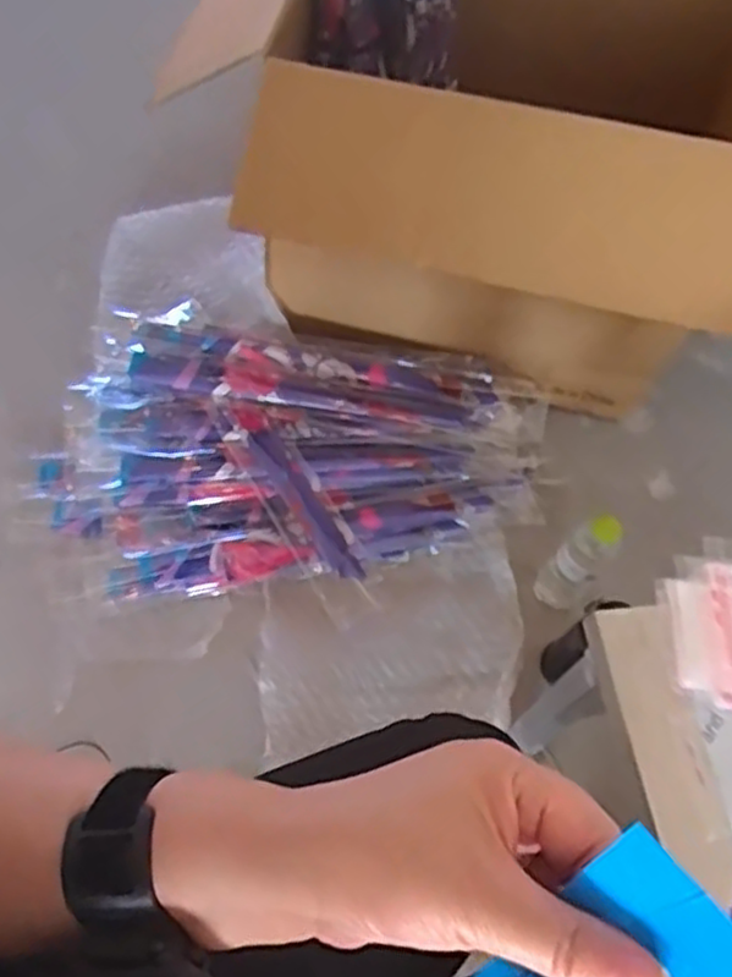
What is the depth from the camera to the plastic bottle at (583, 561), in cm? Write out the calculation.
Edge pixels: (617, 518), (544, 604)
Actual size across the view ≈ 14.6 cm
Apparent size = √((617 - 544)² + (604 - 518)²) = 113 px
Focal length ≈ 830 px
Depth = focal length · actual size / apparent size = 830 · 14.6 / 113 = 107.2 cm
